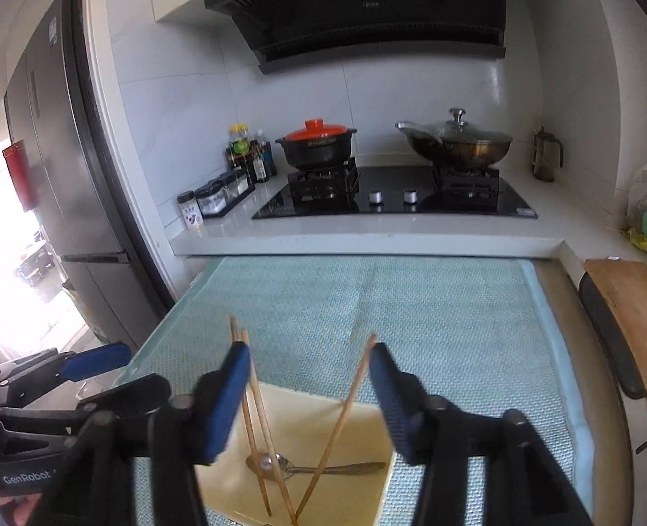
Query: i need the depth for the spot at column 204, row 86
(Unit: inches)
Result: 33.2 inches.
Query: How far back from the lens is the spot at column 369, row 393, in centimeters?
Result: 34.6 centimeters.
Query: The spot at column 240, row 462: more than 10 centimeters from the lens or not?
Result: Yep.
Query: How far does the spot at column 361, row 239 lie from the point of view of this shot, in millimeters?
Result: 602 millimeters.
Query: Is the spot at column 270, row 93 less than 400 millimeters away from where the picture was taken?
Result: Nope.
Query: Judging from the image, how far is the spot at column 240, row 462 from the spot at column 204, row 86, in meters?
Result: 1.129 meters.
